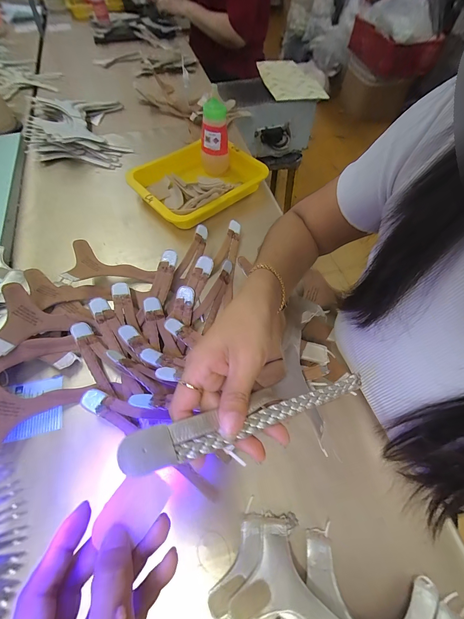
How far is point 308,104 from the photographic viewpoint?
0.876 meters

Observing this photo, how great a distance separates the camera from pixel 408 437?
23.5cm

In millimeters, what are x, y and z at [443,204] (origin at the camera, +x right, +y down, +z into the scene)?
(149, -74, 193)

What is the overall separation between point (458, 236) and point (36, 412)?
0.467 m

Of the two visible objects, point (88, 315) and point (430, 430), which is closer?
point (430, 430)

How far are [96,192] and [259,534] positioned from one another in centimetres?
66.5

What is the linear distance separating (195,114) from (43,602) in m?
0.804

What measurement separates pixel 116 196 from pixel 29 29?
1.019 m

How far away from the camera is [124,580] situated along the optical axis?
0.144 metres

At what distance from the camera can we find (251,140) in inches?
35.92

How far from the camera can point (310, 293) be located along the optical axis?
0.441 metres

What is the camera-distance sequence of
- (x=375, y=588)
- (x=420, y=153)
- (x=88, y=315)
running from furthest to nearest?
(x=88, y=315)
(x=375, y=588)
(x=420, y=153)

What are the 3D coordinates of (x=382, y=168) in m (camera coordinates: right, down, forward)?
(0.135, -0.126, 0.246)

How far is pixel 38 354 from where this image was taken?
1.231 ft

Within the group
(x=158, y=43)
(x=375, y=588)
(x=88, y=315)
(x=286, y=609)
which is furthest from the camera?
(x=158, y=43)

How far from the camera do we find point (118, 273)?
455mm

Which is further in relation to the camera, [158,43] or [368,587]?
[158,43]

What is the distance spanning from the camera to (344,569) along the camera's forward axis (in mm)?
296

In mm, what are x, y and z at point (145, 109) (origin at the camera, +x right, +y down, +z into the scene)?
(-246, -570, 783)

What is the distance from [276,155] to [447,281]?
915 millimetres

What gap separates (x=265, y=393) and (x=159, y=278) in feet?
0.898

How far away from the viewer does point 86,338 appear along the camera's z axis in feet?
1.254

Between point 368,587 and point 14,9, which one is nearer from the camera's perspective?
point 368,587
